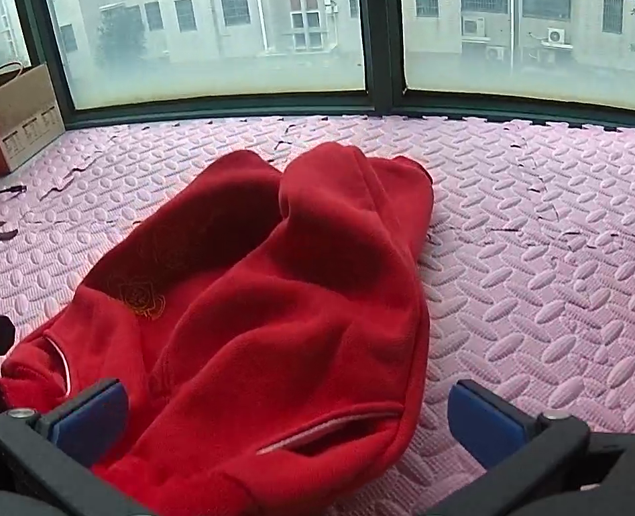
Input: is the spot at pixel (463,241) further away than 30 inches from cam
Return a boolean.
Output: false
Input: Along the viewing direction, how far away is the spot at pixel (513,92)?
Output: 26.3 inches
Input: Identify whichever of the spot at pixel (245,506) and the spot at pixel (180,283) lies farther from the camera.
Output: the spot at pixel (180,283)
Input: What's the camera depth reading for the spot at pixel (420,316)?
Output: 9.8 inches
Input: What's the depth of the spot at pixel (375,219) in this frame?
Output: 11.2 inches
Input: Based on this photo, what's the distance between the spot at pixel (513,92) and the spot at pixel (245,506)?
Output: 26.7 inches
Input: what is distance between the spot at pixel (420,316) and the spot at pixel (180,283)
Output: 7.1 inches
